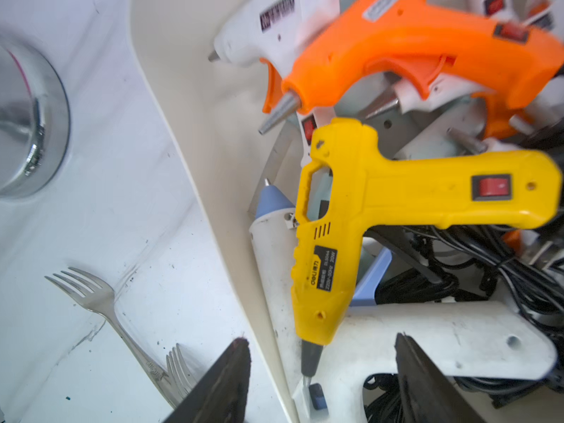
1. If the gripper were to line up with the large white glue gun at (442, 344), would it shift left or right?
It's right for the large white glue gun at (442, 344).
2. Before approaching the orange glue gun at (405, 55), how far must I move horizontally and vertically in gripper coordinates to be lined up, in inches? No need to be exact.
The sideways and vertical offset from the gripper's axis to the orange glue gun at (405, 55) is 2 in right and 4 in up.
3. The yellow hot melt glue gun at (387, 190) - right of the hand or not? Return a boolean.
True
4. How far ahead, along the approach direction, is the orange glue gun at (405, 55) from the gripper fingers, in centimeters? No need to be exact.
8 cm along the approach axis.
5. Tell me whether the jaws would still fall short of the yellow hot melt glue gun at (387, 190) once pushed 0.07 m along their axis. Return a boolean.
False
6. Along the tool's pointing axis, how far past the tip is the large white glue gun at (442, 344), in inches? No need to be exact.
About 1 in, forward only.
